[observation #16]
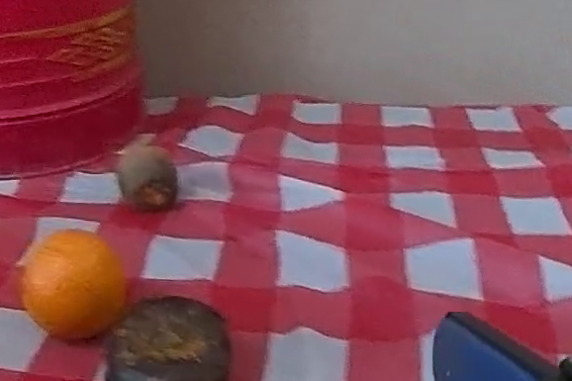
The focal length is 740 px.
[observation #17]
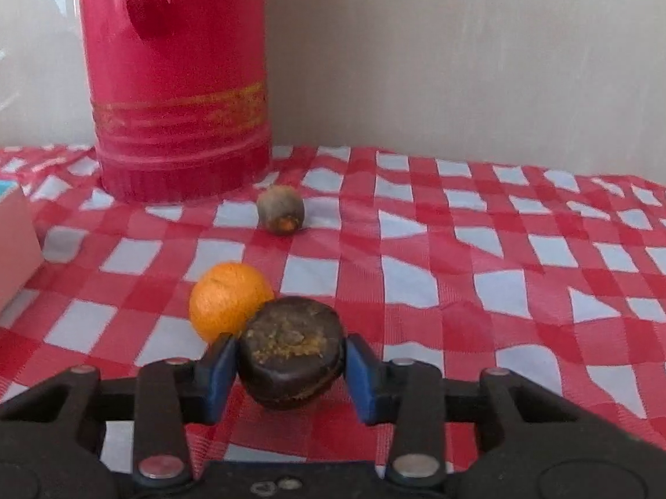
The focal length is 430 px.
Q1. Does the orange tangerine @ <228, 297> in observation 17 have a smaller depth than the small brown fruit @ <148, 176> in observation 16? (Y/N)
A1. Y

